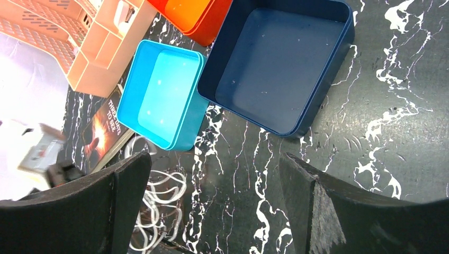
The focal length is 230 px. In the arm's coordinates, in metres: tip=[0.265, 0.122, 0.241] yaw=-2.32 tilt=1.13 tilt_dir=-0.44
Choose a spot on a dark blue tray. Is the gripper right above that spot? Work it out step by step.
Dark blue tray: at (286, 38)
Going straight down, the gripper lands at: (302, 161)
Gap right in the image ≈ -0.011 m
Gap up in the image ≈ 0.196 m
Image right, in the arm's axes = (cos(yaw), sin(yaw)) = (cos(-2.32), sin(-2.32)) = (-0.681, -0.732)
Image up, in the arm's axes = (-sin(yaw), cos(yaw)) = (0.732, -0.681)
Move = gap right * image right + gap up * image up = -0.011 * (-0.681, -0.732) + 0.196 * (0.732, -0.681) = (0.151, -0.125) m
Goal = tip + move = (0.265, 0.122) + (0.151, -0.125) = (0.416, -0.003) m
Length of the move = sqrt(0.151^2 + (-0.125)^2) = 0.196 m
Lined up (within 0.02 m)? 0.196 >= 0.02, so no
